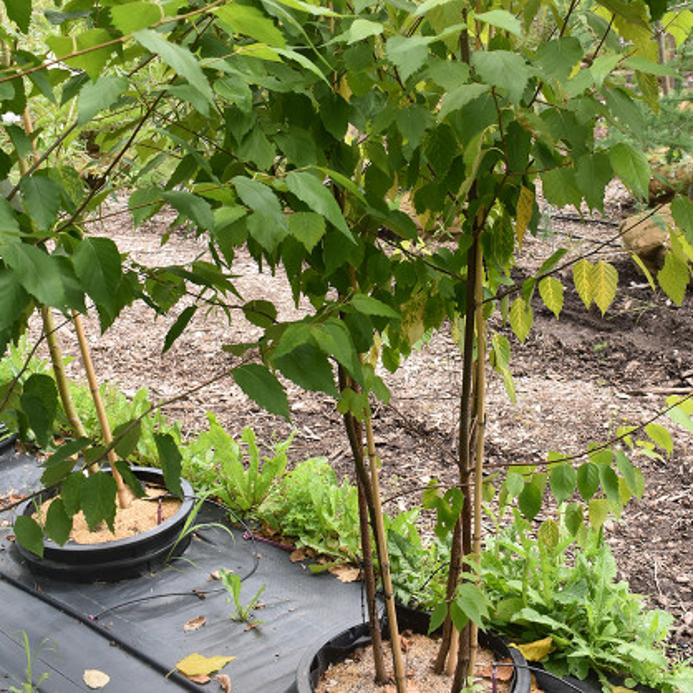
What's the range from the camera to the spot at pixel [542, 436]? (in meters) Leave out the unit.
4.020
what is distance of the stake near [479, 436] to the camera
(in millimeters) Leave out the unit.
2292
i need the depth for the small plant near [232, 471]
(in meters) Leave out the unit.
3.486
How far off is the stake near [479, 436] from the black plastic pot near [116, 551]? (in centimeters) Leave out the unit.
126.2
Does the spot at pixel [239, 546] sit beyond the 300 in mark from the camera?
No
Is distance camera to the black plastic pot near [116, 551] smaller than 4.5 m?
Yes
